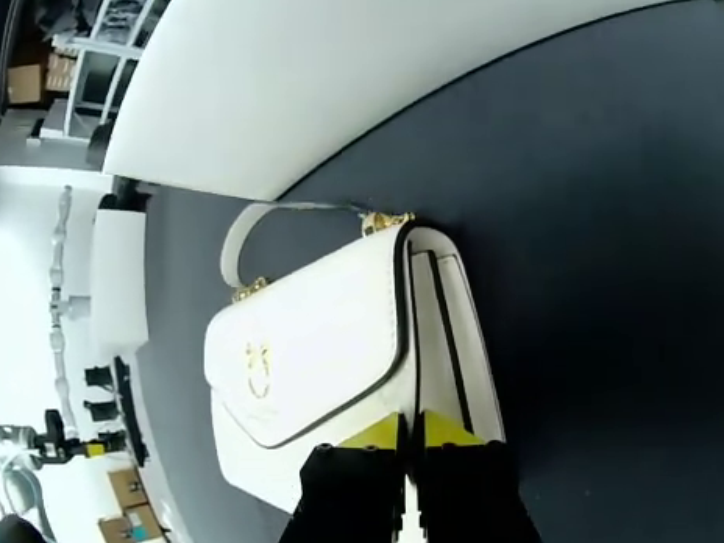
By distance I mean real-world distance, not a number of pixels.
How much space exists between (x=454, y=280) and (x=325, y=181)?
0.418 ft

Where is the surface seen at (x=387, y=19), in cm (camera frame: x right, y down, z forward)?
(0.7, -11.8, 12.2)

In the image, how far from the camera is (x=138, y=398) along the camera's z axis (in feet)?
2.81

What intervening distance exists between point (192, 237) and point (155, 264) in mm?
260

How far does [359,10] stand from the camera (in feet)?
0.38

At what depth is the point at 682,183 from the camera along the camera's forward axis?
0.275ft

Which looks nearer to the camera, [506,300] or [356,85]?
[506,300]

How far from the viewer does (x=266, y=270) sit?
272 millimetres

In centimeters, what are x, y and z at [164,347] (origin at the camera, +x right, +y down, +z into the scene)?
(-36.9, 13.1, 52.2)

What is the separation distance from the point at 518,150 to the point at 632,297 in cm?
8.5

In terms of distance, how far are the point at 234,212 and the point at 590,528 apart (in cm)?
38.0

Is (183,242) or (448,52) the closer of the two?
(448,52)

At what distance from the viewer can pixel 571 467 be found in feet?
0.36

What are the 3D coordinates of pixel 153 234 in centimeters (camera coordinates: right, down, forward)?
(-45.7, -8.4, 61.5)

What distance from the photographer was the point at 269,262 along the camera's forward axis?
0.27 metres

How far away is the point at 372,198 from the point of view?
7.74 inches

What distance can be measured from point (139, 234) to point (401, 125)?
0.75 metres

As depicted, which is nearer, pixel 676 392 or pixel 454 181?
pixel 676 392

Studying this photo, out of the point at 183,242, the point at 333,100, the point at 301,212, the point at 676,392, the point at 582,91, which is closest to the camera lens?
the point at 676,392

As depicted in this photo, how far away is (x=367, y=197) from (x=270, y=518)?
1.121ft

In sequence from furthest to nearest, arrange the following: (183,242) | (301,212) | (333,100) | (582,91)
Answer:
(183,242)
(301,212)
(333,100)
(582,91)

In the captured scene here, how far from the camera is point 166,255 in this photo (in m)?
0.52

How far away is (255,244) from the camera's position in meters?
0.29
